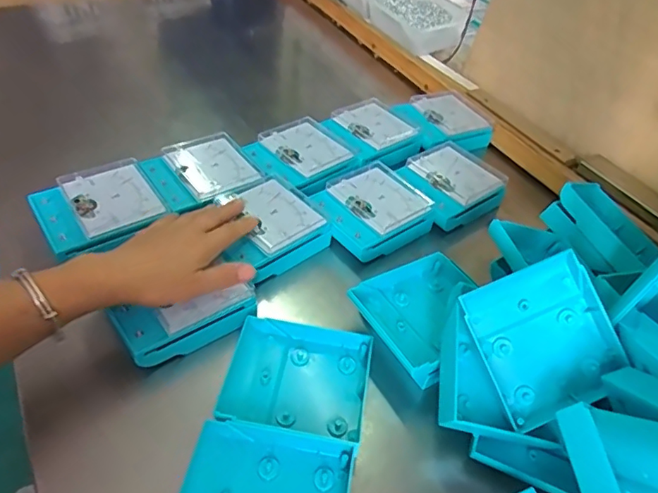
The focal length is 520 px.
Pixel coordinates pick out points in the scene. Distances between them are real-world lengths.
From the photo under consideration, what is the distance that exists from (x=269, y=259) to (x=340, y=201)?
0.390ft

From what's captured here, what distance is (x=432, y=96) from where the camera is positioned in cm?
77.3

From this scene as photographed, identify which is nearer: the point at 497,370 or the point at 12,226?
the point at 497,370

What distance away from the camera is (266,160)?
63.4 cm

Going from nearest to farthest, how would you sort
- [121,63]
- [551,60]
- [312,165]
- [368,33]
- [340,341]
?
[340,341] < [312,165] < [551,60] < [368,33] < [121,63]

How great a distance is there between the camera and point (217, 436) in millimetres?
387

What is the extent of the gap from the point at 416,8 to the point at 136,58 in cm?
79.7

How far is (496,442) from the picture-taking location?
0.42 metres

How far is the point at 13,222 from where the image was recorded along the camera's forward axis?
1399mm

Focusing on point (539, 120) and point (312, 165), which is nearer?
point (312, 165)

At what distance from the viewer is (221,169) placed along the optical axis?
59.4 centimetres

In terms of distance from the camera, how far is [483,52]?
783 mm

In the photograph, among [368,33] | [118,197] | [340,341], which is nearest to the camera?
[340,341]

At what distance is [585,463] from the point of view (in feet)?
1.16

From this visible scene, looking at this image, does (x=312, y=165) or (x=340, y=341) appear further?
(x=312, y=165)

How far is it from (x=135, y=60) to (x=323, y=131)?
907mm

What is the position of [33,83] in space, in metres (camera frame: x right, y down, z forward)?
(-0.700, -0.387, 1.229)

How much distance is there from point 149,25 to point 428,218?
3.422ft

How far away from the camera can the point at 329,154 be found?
0.63 m

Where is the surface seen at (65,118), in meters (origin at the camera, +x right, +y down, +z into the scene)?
(-0.699, -0.340, 1.378)

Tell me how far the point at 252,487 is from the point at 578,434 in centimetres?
23.5

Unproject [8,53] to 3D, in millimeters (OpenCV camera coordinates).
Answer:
(-686, -412, 1109)

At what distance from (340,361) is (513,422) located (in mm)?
149
